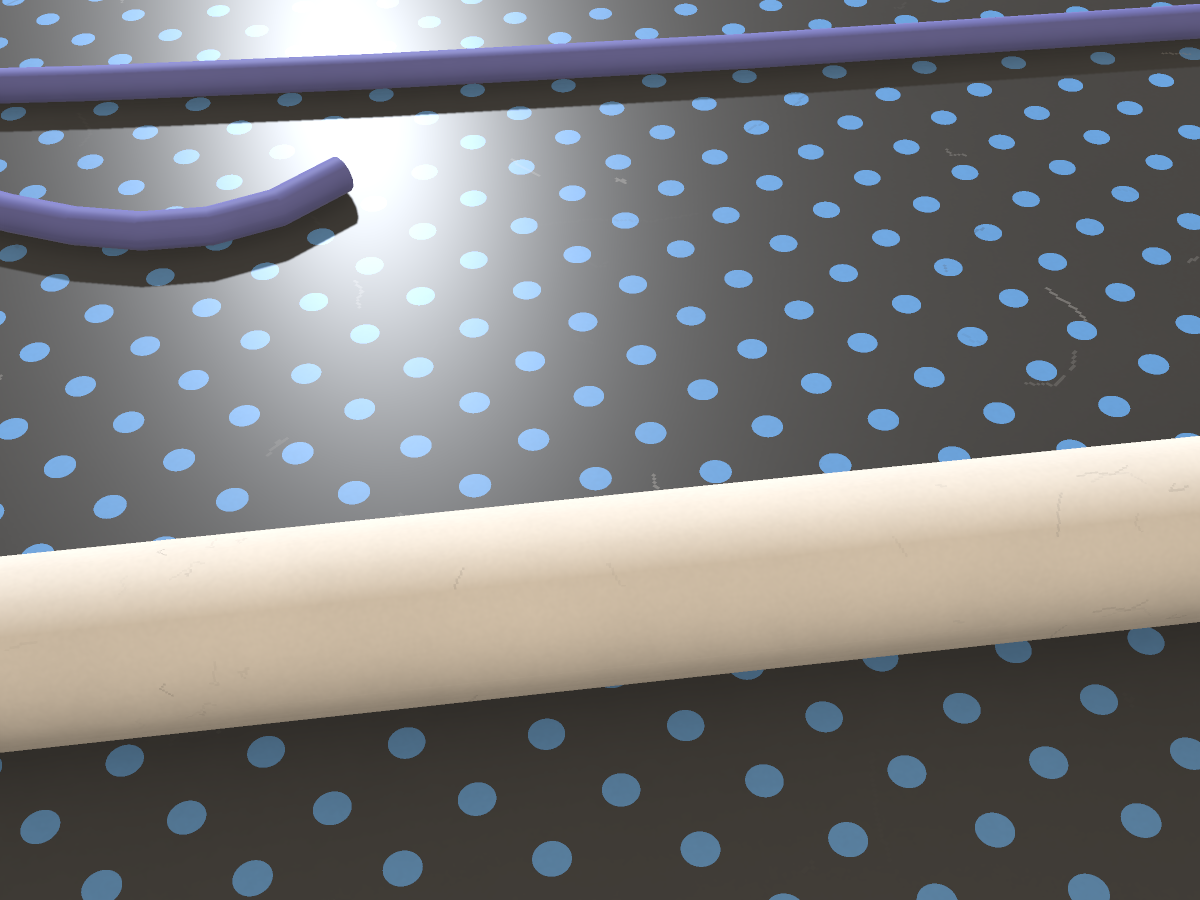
Q: Give the depth of the point at column 632, row 634 relative to the camera. In inches, please. Digits only.
A: 8
Q: The point at column 886, row 56 nearer to the lens than the point at column 52, row 538? Yes or no?
A: No.
Q: Need to know if the point at column 79, row 41 is further from the camera than the point at column 877, row 650. Yes or no?
A: Yes.
